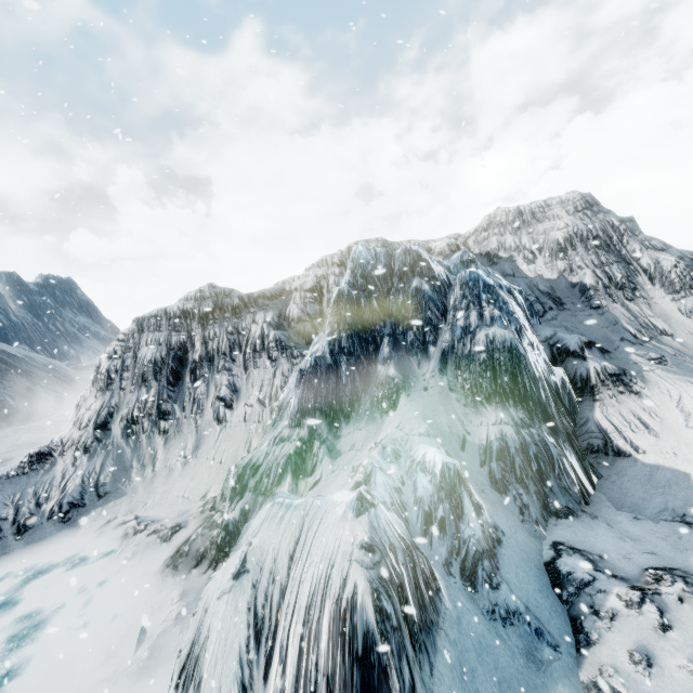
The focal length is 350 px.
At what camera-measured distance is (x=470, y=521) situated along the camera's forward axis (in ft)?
14.2

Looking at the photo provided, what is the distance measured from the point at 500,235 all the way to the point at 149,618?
12.7 m

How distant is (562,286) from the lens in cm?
945

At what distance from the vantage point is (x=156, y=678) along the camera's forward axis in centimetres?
402

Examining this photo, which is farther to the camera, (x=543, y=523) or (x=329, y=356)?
(x=329, y=356)

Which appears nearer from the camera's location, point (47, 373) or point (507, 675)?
point (507, 675)

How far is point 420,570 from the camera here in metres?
3.55

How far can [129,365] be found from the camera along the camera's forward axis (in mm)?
10836

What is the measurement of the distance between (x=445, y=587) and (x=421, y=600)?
1.87ft

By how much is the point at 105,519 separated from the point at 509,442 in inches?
338

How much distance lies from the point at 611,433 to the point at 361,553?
5.10 metres

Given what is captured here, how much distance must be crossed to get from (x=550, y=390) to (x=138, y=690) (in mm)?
7448

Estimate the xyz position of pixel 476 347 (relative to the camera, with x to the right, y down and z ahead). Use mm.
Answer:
(2708, 11, 7191)

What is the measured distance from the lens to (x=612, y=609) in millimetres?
3387

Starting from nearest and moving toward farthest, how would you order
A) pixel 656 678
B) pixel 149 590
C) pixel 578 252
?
pixel 656 678, pixel 149 590, pixel 578 252

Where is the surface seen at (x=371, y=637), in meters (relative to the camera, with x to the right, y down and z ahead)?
(0.21, 2.42, 2.89)

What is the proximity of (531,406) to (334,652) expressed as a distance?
192 inches

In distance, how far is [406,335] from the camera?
8.31 meters

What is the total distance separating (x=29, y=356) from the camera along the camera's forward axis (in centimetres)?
3306

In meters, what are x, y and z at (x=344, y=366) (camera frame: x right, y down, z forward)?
(-0.04, 0.45, 7.82)

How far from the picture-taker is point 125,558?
624 centimetres

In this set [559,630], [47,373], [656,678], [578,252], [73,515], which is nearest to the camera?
[656,678]

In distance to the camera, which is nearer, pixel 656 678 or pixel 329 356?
pixel 656 678
